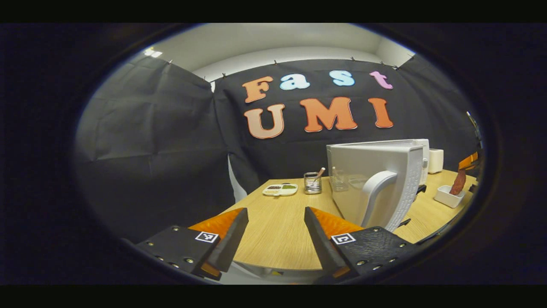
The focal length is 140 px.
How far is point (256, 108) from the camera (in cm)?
110.0
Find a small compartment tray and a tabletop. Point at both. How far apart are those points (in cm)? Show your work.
Small compartment tray: pixel (280, 189), depth: about 68.8 cm
Tabletop: pixel (277, 226), depth: about 34.7 cm
Difference in the image plane: about 4.5 cm
Depth difference = 68.8 - 34.7 = 34.1 cm
Straight-line distance = sqrt(difference in the image plane^2 + depth difference^2) = sqrt(4.5^2 + 34.1^2) = 34.4 cm
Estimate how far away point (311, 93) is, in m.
0.951
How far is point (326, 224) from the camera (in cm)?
10.1
